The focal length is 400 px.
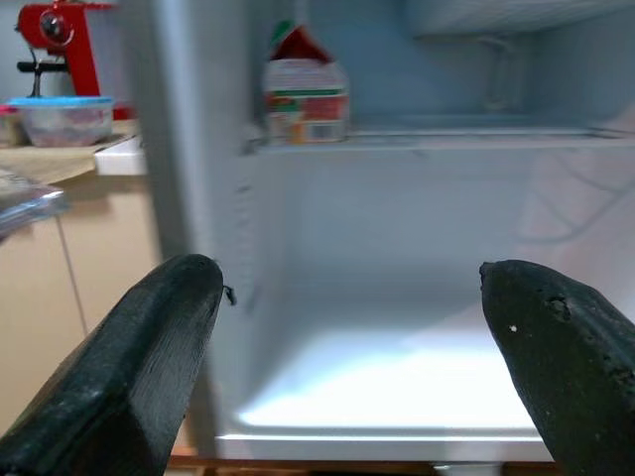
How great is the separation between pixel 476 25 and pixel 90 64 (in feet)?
2.92

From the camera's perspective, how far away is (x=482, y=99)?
0.52 meters

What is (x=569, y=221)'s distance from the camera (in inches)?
16.64

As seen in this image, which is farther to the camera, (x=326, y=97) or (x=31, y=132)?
(x=31, y=132)

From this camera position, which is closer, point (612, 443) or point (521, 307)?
point (612, 443)

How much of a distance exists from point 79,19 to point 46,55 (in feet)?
0.61

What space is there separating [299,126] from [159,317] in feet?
1.00

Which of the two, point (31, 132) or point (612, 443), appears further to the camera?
point (31, 132)

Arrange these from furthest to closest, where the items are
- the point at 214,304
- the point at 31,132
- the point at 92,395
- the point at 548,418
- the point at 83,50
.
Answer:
the point at 83,50, the point at 31,132, the point at 214,304, the point at 548,418, the point at 92,395

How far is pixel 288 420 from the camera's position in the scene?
0.30 meters

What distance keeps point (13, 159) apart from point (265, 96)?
57.3cm

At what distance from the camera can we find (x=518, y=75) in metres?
0.51

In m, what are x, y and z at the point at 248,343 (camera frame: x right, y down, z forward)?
(-0.055, 0.089, 0.323)

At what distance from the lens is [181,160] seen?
224mm

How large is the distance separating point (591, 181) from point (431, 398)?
0.27 meters

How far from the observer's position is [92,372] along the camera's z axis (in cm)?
5.7

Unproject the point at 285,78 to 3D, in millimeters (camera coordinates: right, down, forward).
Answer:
(-27, -132, 339)

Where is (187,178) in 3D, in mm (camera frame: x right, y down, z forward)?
(-74, -31, 228)

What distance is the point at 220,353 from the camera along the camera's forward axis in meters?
0.28

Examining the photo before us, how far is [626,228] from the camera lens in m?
0.37

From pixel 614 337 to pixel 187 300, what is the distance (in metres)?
0.07

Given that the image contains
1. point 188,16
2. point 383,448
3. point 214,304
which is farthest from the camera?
point 383,448

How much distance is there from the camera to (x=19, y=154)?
68.3 cm
